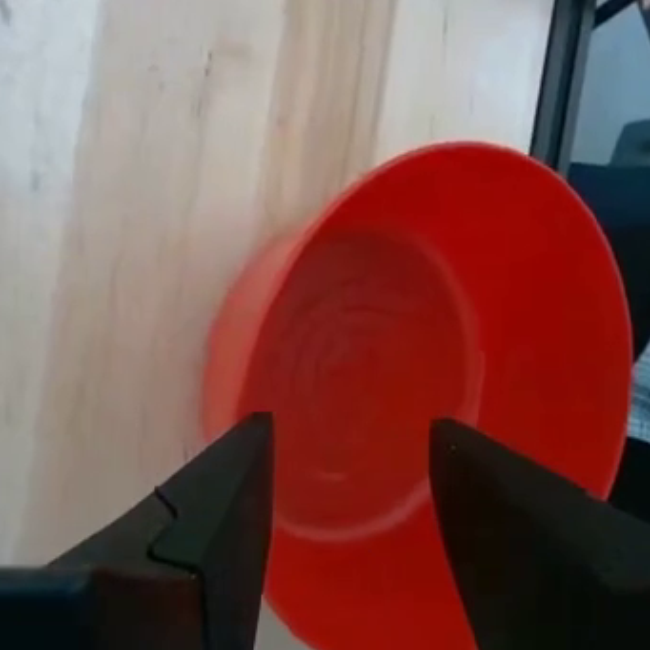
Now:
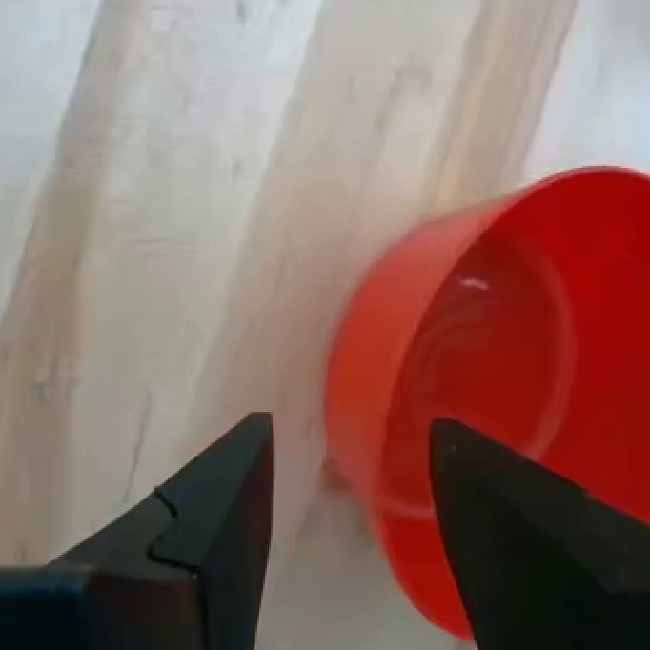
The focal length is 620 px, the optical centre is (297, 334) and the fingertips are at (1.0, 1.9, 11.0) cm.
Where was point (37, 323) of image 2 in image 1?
out of view
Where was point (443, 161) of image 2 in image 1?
[283, 139]
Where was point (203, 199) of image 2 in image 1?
out of view
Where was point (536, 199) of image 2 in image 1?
[387, 182]
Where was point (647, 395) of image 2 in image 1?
[553, 359]
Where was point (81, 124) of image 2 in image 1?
out of view
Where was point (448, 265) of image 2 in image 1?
[311, 262]
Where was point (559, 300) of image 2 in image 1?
[447, 277]
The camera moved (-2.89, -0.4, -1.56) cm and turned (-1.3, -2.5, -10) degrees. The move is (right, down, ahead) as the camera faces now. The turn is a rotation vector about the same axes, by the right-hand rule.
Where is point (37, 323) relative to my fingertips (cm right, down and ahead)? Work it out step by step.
In image 1: out of view, so can't triangulate
Depth by eye ≈ 13.3 cm
Right of the camera = (x - centre x) × depth / focal length = (37 - 297) × 13.3 / 620 = -5.6 cm
Down from the camera = (y - centre y) × depth / focal length = (323 - 334) × 13.3 / 620 = -0.2 cm
Offset = (right, down, depth) - fingertips = (-5.6, -0.2, 13.3) - (1.0, 1.9, 11.0) = (-6.6, -2.1, 2.3) cm
Is that point where the fingertips would close? no
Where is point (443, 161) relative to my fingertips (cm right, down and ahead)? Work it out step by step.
In image 1: (283, 139)
Lens distortion: small
Corrected for the turn = (283, 139) rotated by (1.3, 2.5, 10) degrees = (346, 126)
Disparity in x = 346 - 443 = -97 px
Pixels from centre = 346 - 297 = 49 px
Depth = (focal length × move right - pixels from centre × move ahead) / disparity = (620 × (-2.89) - 49 × (-1.56)) / (-97) = (-1791.8 - (-76.44)) / (-97) = -1715.36 / (-97) = 17.7 cm
Right of the camera = (x - centre x) × depth / focal length = (443 - 297) × 17.7 / 620 = 4.2 cm
Down from the camera = (y - centre y) × depth / focal length = (161 - 334) × 17.7 / 620 = -4.9 cm
Offset = (right, down, depth) - fingertips = (4.2, -4.9, 17.7) - (1.0, 1.9, 11.0) = (3.2, -6.8, 6.7) cm
Is that point where the fingertips would close? no
